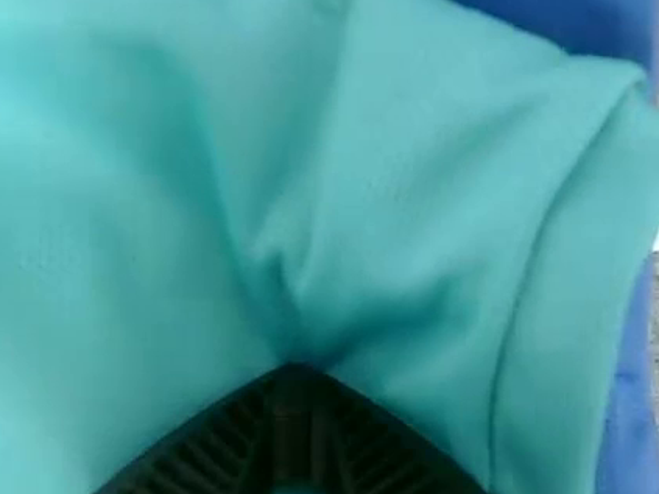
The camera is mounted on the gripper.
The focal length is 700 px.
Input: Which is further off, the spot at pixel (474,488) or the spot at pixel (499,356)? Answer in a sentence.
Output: I'd go with the spot at pixel (499,356).
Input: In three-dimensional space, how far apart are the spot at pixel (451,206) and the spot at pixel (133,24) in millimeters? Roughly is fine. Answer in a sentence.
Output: I'd say 65 millimeters.
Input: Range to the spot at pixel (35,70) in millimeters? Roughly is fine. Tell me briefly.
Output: 128 millimeters, roughly.
